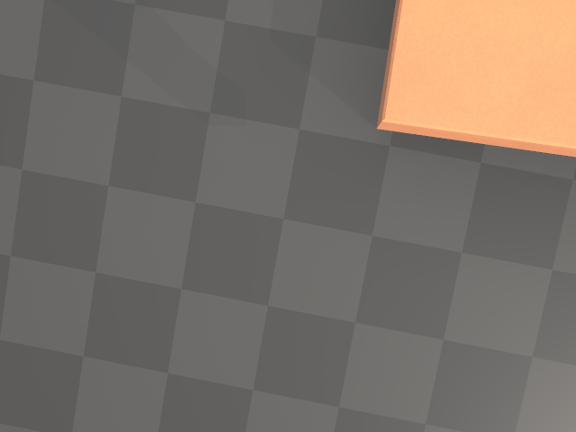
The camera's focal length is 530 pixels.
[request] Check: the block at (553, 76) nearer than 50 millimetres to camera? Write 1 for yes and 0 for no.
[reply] 0
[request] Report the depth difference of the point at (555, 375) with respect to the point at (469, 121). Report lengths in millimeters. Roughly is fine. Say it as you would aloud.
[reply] Twenty-four millimetres
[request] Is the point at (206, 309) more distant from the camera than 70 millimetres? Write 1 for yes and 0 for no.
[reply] 1
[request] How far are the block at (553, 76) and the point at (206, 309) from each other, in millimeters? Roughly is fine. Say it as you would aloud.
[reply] One hundred six millimetres
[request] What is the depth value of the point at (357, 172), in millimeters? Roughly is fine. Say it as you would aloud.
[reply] One hundred forty-two millimetres
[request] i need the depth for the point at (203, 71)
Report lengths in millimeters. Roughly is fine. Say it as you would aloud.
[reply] One hundred forty-five millimetres
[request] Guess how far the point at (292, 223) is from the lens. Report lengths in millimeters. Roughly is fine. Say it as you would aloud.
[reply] One hundred forty-six millimetres
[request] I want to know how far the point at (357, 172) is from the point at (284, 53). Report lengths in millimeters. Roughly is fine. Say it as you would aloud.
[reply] Thirty-seven millimetres
